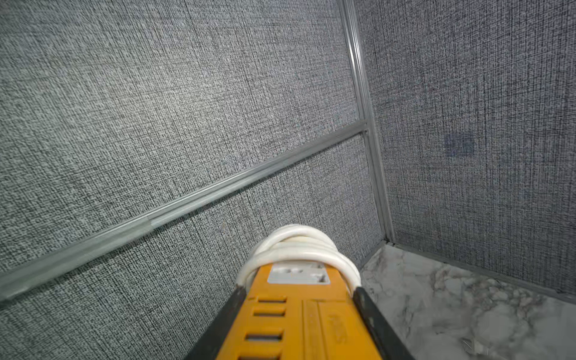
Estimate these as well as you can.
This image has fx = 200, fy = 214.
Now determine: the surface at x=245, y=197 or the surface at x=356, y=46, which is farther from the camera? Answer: surface at x=356, y=46
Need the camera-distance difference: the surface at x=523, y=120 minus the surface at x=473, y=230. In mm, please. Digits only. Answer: -160
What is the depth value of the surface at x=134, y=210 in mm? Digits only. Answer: 397
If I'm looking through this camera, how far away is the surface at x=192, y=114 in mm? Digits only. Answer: 436
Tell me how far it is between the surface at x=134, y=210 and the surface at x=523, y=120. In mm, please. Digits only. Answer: 864
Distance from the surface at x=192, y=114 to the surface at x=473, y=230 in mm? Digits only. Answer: 841
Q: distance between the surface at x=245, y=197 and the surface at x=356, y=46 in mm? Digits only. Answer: 589
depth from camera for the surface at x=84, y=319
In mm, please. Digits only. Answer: 370
